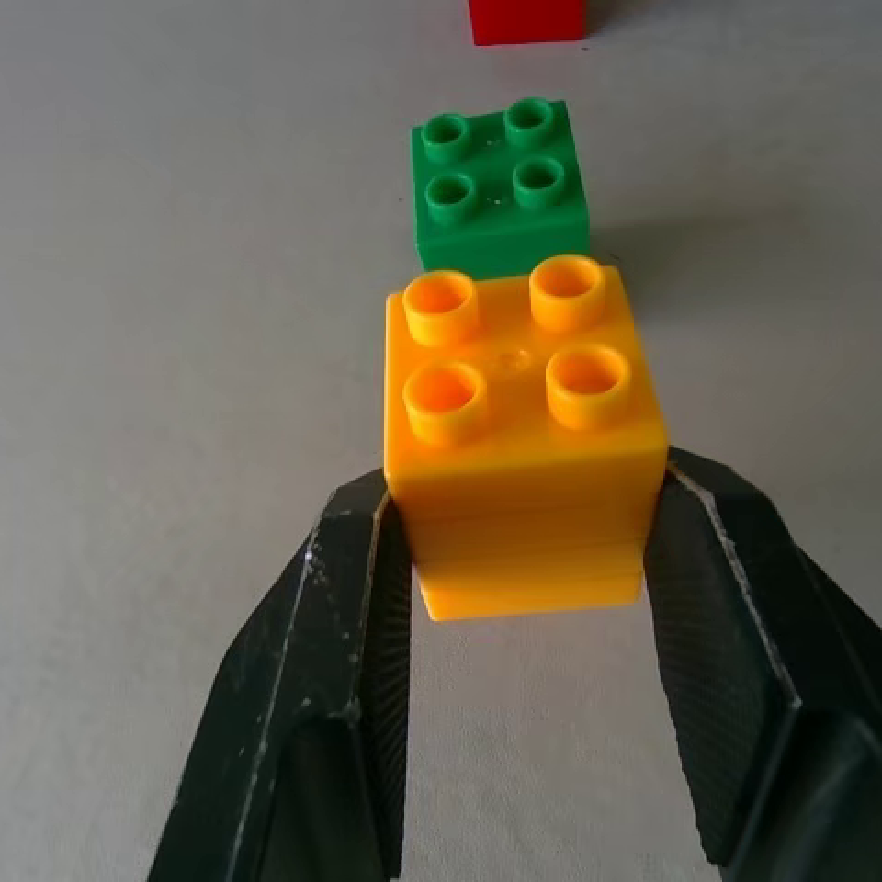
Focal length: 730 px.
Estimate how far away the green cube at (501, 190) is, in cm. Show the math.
Real size ~ 3.0 cm
Edges: (413, 207), (580, 176)
Size in the image = sqrt((580 - 413)**2 + (207 - 176)**2) = 170 px
Depth = focal length * real size / size in the image = 730 * 3.0 / 170 = 12.9 cm
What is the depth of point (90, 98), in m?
0.228
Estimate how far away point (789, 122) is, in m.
0.173
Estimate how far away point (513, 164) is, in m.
0.134
